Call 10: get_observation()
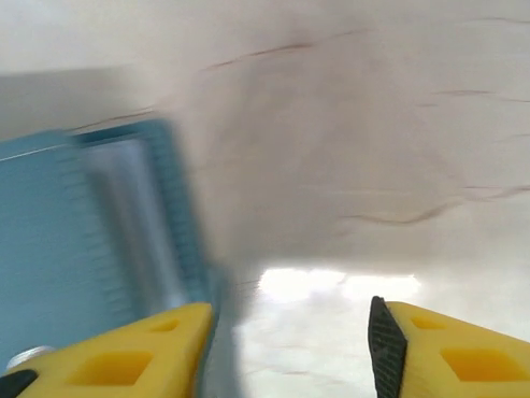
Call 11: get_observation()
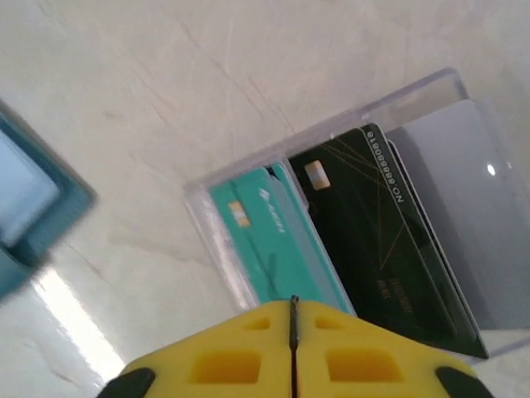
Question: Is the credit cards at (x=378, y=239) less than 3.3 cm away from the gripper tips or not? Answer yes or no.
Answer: no

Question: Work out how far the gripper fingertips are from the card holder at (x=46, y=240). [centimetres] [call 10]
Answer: Something like 5.8 cm.

